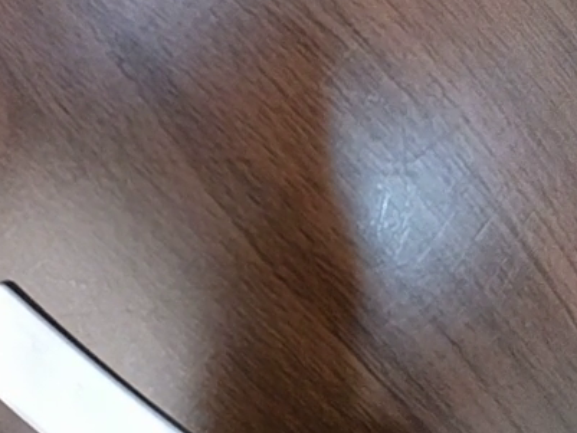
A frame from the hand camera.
> Estimate how far from the lens pixel (x=359, y=166) is.
A) 8.3cm
B) 3.7cm
C) 5.6cm
D) 2.5cm
A
> Say the depth of pixel (x=166, y=204).
A) 19.0cm
B) 12.7cm
C) 8.4cm
D) 28.6cm
C
> What's the camera depth reading for pixel (x=374, y=427)?
A) 16.8cm
B) 8.8cm
C) 61.5cm
D) 32.1cm
B
> Give an estimate of the distance between pixel (x=174, y=148) and pixel (x=359, y=166).
A) 6.4cm
B) 3.2cm
B
> Based on this photo, what's the distance between pixel (x=456, y=248) and pixel (x=324, y=249)?
A) 4.2cm
B) 2.4cm
B
> Quick sanity check: pixel (x=324, y=249) more than 20cm out from the camera?
A) No
B) Yes
A
> From where this photo was taken, how far away is pixel (x=300, y=253)?
A) 18.1cm
B) 8.4cm
B
